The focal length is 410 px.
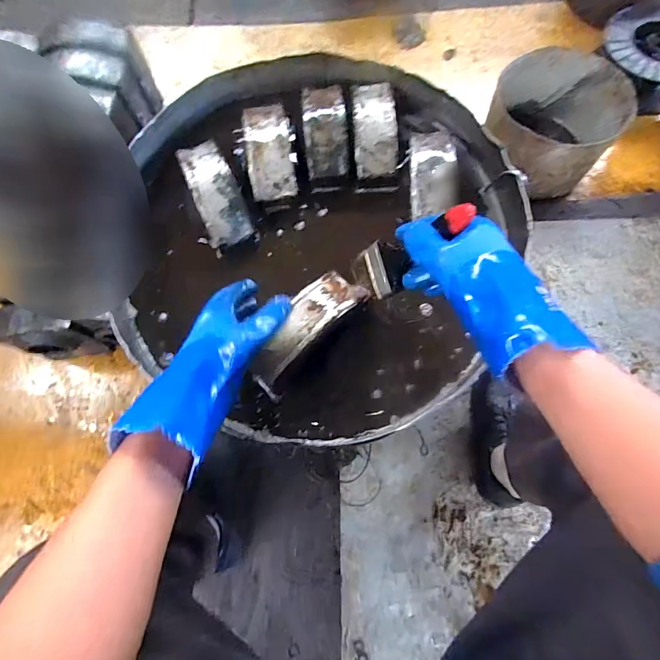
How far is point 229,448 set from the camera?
822mm

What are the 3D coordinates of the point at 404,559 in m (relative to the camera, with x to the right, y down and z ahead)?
(0.140, 0.433, 0.773)

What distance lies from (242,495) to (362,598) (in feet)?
0.96

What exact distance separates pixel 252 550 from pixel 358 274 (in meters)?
0.60

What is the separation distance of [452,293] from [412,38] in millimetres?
1144

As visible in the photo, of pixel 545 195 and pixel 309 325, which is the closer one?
pixel 309 325

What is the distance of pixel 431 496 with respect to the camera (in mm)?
801

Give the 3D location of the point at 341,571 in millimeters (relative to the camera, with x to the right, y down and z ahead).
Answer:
(22, 454, 772)

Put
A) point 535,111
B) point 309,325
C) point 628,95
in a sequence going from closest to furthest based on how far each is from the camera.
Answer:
point 309,325 → point 628,95 → point 535,111

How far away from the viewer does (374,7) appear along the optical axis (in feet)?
4.18

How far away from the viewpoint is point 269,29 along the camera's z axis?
119.6 centimetres

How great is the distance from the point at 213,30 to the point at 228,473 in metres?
1.24

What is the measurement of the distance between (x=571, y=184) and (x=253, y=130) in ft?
2.51

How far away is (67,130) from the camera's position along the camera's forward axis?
688 mm

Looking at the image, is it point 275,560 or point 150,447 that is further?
point 275,560

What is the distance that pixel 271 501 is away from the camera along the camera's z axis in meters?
0.82

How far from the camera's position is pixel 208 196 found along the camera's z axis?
56.8 centimetres

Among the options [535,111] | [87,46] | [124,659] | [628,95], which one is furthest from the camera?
[535,111]

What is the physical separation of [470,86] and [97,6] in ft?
4.00

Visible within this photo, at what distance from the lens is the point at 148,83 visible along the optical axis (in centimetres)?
81.5

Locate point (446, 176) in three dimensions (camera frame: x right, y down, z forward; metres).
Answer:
(0.160, -0.212, 0.565)

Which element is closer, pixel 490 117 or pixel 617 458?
pixel 617 458

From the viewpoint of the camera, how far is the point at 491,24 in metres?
1.21
